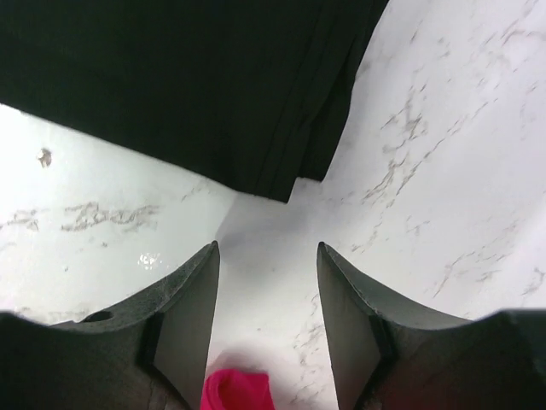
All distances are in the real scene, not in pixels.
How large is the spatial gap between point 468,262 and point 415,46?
0.126m

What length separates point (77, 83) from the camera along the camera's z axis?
11.8cm

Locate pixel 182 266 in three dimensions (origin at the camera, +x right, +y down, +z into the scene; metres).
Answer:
(-0.030, 0.021, 0.114)

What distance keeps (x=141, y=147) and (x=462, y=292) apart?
19.7cm

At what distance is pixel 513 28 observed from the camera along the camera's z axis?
14.2 cm

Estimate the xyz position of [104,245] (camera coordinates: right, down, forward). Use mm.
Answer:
(-73, 17, 146)

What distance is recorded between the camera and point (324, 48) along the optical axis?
128mm

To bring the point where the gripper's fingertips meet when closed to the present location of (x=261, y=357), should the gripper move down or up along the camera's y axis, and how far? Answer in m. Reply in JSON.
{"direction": "down", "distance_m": 0.066}

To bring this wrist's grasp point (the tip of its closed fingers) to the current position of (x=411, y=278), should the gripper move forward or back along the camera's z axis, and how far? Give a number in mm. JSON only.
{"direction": "forward", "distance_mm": 39}

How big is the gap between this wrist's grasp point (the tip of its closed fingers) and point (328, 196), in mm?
39

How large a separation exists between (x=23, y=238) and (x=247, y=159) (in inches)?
3.92

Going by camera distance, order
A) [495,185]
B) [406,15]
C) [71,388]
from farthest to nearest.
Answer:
1. [495,185]
2. [406,15]
3. [71,388]

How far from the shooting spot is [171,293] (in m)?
0.090

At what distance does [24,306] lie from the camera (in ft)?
0.492

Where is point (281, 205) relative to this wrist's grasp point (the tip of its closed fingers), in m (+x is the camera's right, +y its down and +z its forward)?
(0.007, -0.021, 0.006)

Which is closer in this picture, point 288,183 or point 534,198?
point 288,183

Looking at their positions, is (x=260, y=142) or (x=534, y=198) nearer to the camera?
(x=260, y=142)

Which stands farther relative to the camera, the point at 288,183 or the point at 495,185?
the point at 495,185

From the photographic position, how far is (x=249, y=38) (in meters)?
0.122

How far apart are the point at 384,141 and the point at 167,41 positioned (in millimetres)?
99

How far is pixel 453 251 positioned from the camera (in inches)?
7.34

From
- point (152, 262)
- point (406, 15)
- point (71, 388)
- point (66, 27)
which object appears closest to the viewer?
point (71, 388)

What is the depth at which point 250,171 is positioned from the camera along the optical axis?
0.472 ft

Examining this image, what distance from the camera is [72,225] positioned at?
14.0 cm

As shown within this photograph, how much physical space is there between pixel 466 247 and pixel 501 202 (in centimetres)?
3.0

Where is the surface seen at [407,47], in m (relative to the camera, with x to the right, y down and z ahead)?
(0.056, -0.065, 0.137)

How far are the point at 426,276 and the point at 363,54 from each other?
127 mm
